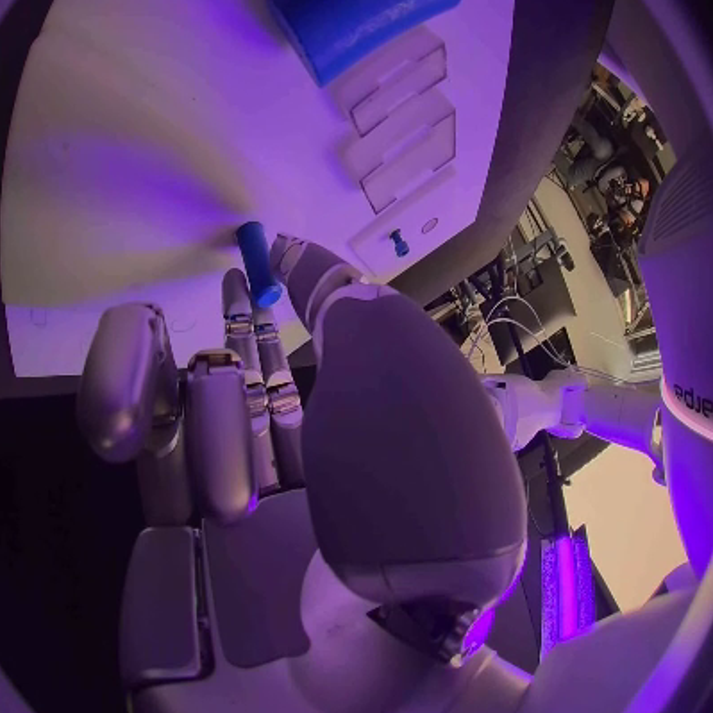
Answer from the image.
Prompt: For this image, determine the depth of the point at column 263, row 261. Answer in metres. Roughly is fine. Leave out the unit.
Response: 0.12

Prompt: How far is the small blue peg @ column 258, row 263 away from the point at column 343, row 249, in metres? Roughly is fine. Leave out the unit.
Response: 0.11

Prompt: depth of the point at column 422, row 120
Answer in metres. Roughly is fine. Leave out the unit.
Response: 0.10

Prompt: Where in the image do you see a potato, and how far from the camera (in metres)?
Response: No potato in view.

